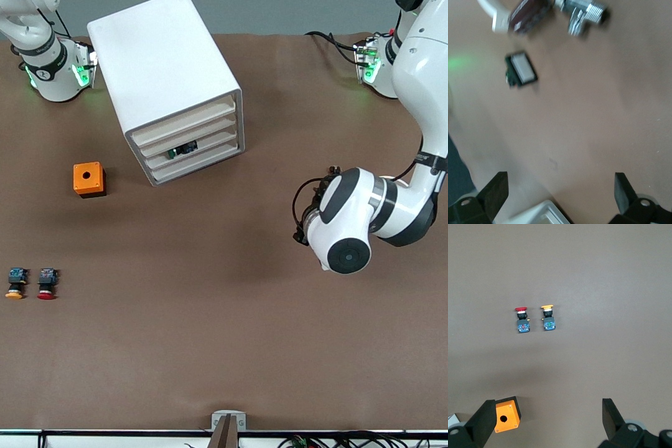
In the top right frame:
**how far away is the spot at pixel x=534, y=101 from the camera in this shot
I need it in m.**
0.319 meters

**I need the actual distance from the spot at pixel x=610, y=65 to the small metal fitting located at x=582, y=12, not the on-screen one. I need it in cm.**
6.4 centimeters

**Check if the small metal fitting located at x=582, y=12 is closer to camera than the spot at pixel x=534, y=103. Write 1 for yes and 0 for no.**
1

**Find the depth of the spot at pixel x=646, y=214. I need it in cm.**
9.1 centimeters

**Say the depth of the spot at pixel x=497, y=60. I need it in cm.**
33.8 centimeters

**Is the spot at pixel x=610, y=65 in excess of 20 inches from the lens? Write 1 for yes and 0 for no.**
0

